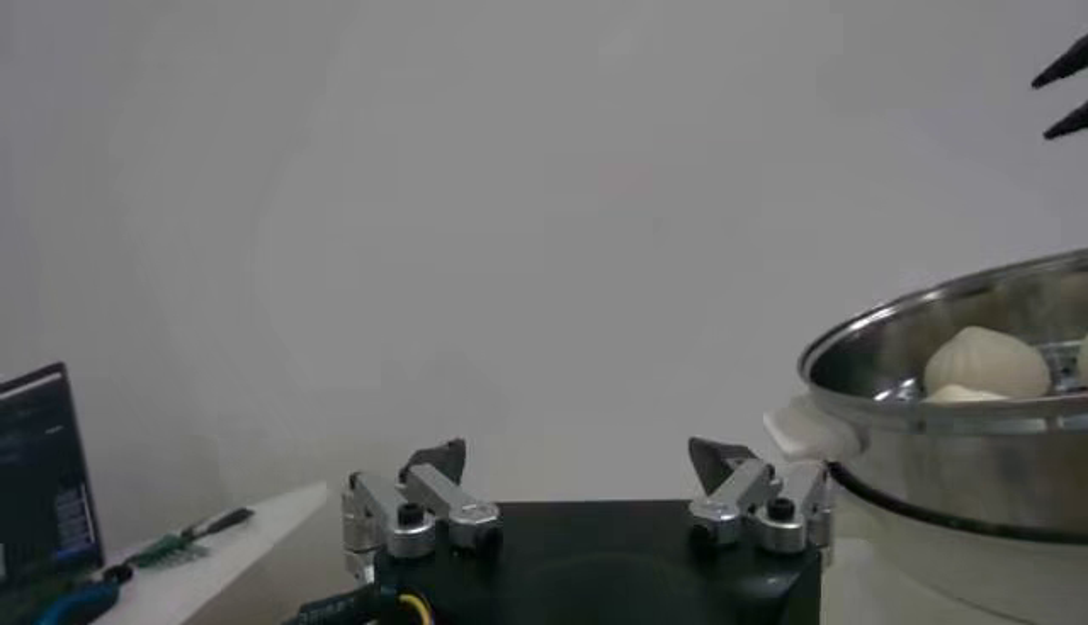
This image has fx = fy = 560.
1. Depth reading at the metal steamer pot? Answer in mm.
264 millimetres
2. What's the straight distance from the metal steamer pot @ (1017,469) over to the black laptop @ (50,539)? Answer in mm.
916 millimetres
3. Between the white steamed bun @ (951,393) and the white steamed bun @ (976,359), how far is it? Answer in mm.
33 millimetres
